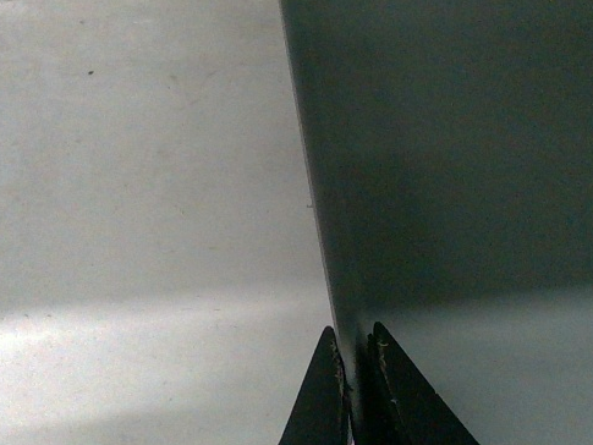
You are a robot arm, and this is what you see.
### The surface at <439, 355> — depth? A rough figure will do.
103 millimetres.

### The surface at <439, 355> to the surface at <479, 160>, how far? A rough figure will do.
53 millimetres.

### Work out how far the surface at <488, 339> is from the camera's viewpoint. A rough figure will do.
104 millimetres.

### Find the real distance, not the image one, between the surface at <558, 340> and the surface at <488, 339>. A rough figure will do.
17 millimetres.

### Looking at this photo, what's the depth of the surface at <87, 331>? A rough figure will do.
192 millimetres.

### What distance is the surface at <34, 327> from the camera at? A rough figure will do.
192 millimetres.

### I'd like the distance from the camera to the surface at <534, 82>. A rough figure will do.
140 millimetres.

### How far is the surface at <34, 327> away from the surface at <534, 82>? A rough figure will do.
195 millimetres.

